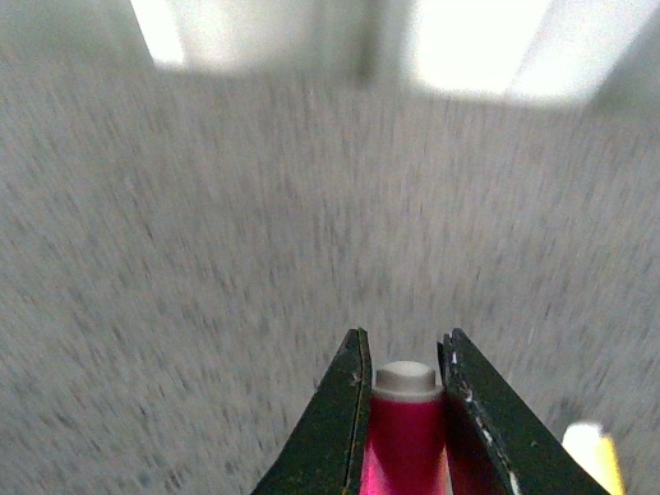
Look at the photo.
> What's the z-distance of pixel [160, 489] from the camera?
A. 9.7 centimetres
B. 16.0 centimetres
B
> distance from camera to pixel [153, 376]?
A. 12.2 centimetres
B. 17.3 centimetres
B
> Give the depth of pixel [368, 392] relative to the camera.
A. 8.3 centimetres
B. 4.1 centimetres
A
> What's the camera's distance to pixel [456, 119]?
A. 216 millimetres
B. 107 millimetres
A
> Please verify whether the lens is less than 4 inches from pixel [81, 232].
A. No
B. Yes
A
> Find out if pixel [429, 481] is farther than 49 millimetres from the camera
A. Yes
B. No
A
